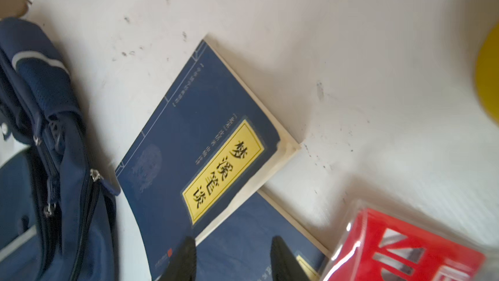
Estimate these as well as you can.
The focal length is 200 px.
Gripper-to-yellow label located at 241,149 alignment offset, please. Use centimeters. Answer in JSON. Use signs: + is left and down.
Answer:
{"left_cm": -0.9, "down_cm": -0.5}
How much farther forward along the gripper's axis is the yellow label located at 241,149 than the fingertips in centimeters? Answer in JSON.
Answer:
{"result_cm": 8.4}
